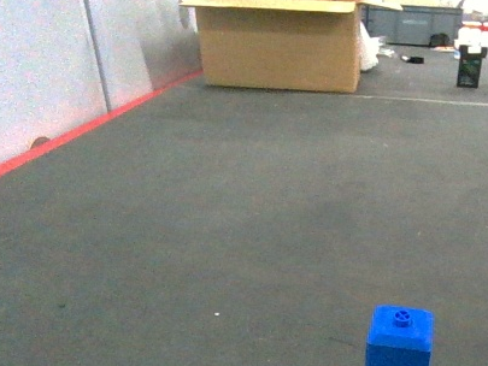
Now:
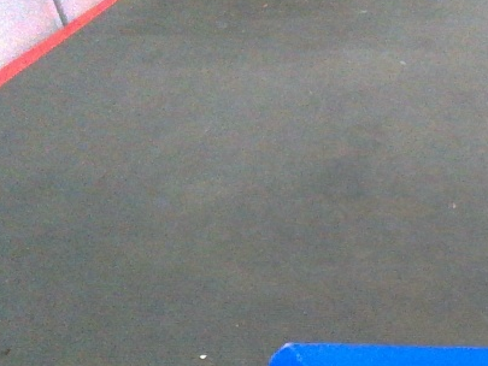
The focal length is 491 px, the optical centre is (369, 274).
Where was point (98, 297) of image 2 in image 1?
[135, 277]
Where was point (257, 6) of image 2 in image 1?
[267, 105]
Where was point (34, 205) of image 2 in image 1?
[83, 221]
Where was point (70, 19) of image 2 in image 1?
[114, 107]
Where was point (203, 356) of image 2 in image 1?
[217, 314]
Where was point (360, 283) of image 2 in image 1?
[342, 276]
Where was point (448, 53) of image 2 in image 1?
[423, 141]
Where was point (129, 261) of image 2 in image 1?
[160, 257]
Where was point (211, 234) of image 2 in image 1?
[225, 243]
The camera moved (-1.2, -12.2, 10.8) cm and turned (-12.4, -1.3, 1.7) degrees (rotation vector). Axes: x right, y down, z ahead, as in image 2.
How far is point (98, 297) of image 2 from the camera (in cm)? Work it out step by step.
Same point in image 1: (135, 277)
Lens distortion: small
Without the rotation = (135, 277) rotated by (12.4, 1.3, -1.7) degrees = (142, 177)
Parallax in y = 177 - 297 = -120 px
Pixels from centre = 177 - 274 = -97 px
Depth = (focal length × move down - pixels from centre × move ahead) / parallax = (491 × (-12.2) - (-97) × 10.8) / (-120) = (-5990.2 - (-1047.6)) / (-120) = -4942.6 / (-120) = 41.2 cm
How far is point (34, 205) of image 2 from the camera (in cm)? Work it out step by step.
Same point in image 1: (83, 221)
Lens distortion: small
Without the rotation = (83, 221) rotated by (12.4, 1.3, -1.7) degrees = (82, 119)
Parallax in y = 119 - 205 = -86 px
Pixels from centre = 119 - 274 = -155 px
Depth = (focal length × move down - pixels from centre × move ahead) / parallax = (491 × (-12.2) - (-155) × 10.8) / (-86) = (-5990.2 - (-1674)) / (-86) = -4316.2 / (-86) = 50.2 cm
